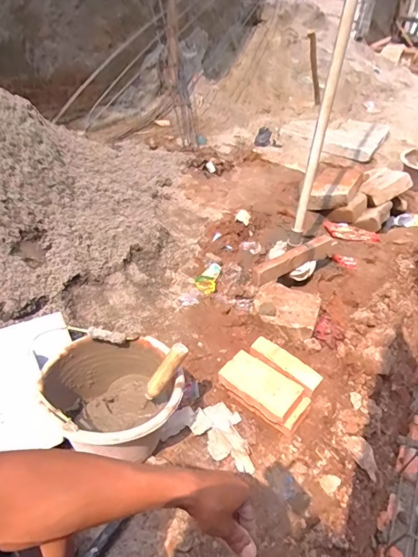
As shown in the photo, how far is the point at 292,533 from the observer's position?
2.405 feet

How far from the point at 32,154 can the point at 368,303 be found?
113.3 cm

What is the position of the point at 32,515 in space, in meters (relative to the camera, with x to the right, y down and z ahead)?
(-0.151, 0.203, 0.326)

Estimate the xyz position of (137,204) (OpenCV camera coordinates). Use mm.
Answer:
(-258, -267, 1380)

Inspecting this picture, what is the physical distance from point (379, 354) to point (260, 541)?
0.576 metres

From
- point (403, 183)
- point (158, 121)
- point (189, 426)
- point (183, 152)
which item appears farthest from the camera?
point (158, 121)

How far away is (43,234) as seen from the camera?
103.6 cm

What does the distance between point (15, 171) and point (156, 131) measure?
128.1cm

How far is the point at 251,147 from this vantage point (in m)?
2.168

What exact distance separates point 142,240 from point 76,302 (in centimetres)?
33.2

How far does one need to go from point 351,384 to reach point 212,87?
2.138 m

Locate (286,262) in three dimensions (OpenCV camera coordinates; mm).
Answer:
(252, -51, 1237)

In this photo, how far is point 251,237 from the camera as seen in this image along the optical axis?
4.917 ft

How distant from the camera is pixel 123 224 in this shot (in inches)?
48.65

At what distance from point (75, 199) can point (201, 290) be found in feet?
1.565

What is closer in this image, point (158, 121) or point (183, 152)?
point (183, 152)

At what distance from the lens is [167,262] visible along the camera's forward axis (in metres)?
1.322

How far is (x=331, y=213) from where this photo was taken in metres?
1.714

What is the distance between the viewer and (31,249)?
1001mm

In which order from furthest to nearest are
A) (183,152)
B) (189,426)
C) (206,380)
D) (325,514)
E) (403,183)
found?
(183,152) → (403,183) → (206,380) → (189,426) → (325,514)

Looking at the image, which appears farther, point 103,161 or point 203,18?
point 203,18

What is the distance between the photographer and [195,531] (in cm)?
72.3
